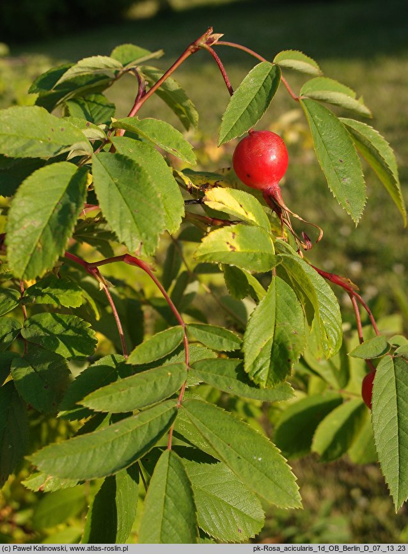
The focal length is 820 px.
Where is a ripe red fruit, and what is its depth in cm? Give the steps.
Location: (261, 160)
Opposite edges: (260, 189), (261, 130)
Span in pixels = sqrt((261 - 260)^2 + (189 - 130)^2) = 59 px
True span ≈ 1.5 cm
Depth = focal length * true span / span in pixels = 820 * 1.5 / 59 = 20.8 cm
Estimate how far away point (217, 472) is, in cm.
19.2
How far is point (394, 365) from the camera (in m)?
0.20
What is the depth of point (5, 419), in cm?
19.3
